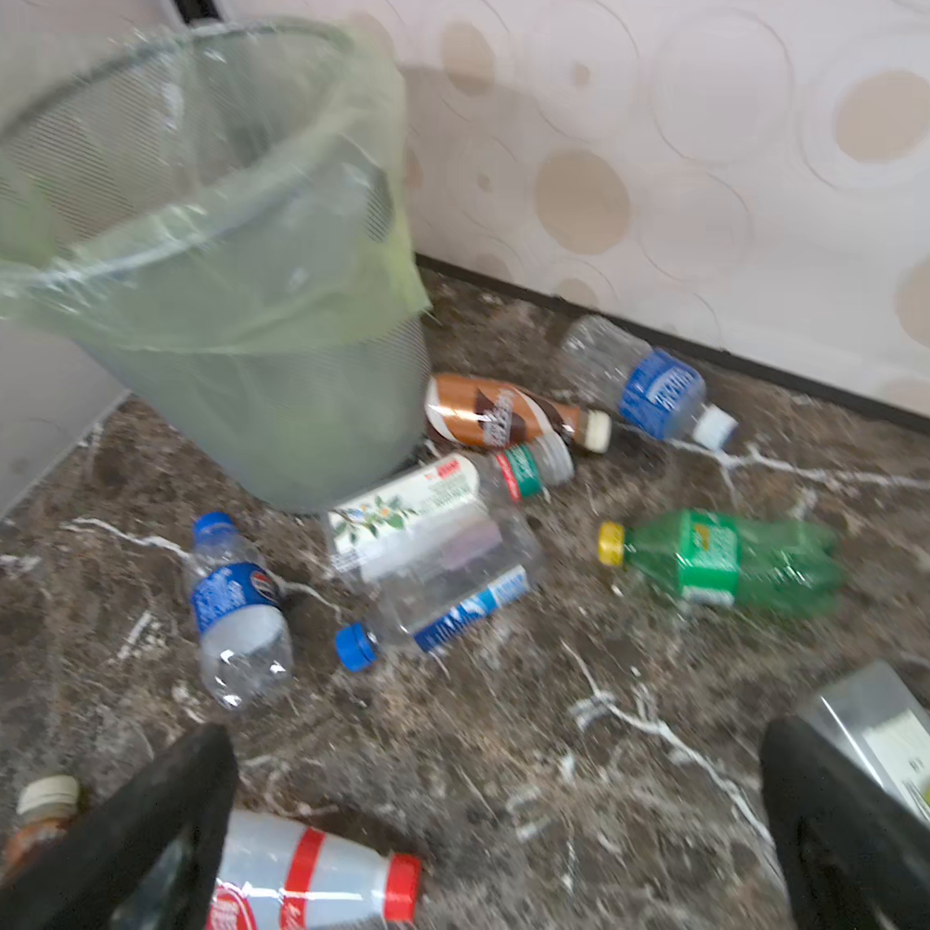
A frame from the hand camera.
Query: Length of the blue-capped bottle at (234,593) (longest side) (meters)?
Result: 0.151
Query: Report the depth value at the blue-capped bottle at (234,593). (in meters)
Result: 0.407
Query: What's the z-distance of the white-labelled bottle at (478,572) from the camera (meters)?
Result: 0.394
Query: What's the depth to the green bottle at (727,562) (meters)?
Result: 0.371
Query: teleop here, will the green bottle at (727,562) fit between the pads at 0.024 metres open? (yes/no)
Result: No.
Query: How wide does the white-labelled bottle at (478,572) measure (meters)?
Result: 0.060
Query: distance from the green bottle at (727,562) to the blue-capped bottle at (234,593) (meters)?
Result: 0.355
